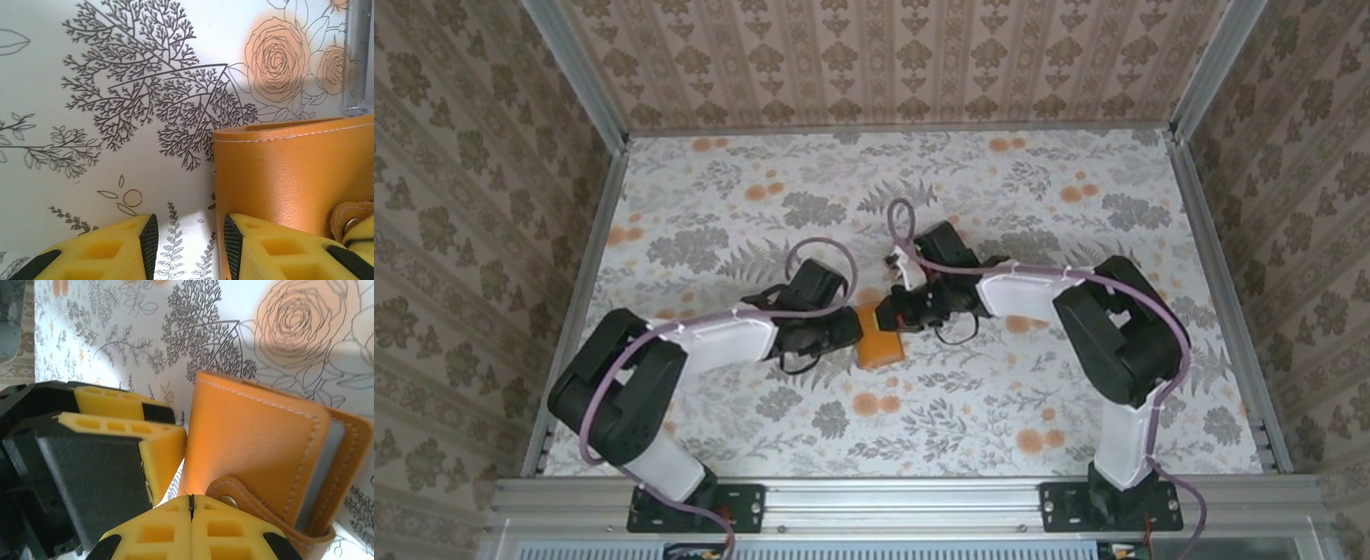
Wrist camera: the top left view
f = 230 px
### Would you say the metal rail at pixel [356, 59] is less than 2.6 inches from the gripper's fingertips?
no

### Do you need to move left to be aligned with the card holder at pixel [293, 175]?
no

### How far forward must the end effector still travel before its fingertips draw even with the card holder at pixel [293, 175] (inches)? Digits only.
0.4

